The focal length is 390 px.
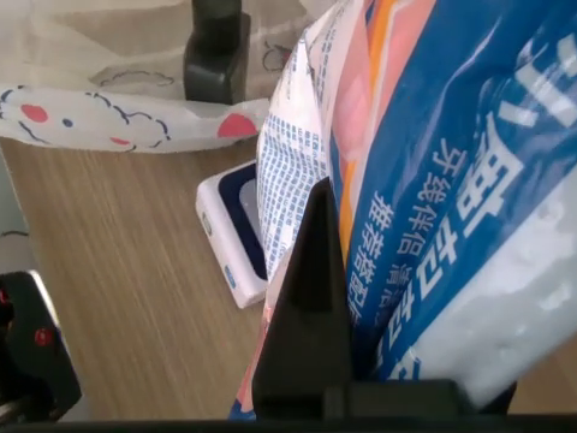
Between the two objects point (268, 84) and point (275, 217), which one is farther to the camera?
point (268, 84)

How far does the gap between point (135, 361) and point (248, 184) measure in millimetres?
143

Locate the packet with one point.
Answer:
(464, 206)

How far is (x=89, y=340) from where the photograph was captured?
275 millimetres

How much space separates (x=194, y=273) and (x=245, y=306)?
0.162 ft

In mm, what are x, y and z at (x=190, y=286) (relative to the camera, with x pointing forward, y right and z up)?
(300, -72, -52)

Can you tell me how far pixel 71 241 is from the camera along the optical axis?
0.970 ft

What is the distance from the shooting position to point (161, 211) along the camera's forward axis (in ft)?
1.038

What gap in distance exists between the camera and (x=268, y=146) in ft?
0.478

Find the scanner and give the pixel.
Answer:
(231, 229)

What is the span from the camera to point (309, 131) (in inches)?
4.81

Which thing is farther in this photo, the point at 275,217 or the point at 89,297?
the point at 89,297

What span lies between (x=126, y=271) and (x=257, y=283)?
100mm

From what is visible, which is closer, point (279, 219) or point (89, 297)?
point (279, 219)

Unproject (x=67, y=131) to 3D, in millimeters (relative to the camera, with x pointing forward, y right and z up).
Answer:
(276, -148, 57)

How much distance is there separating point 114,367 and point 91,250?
0.084m

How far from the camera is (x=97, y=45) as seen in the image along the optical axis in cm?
35.3

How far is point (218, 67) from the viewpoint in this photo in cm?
29.2

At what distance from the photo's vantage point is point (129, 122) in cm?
27.1
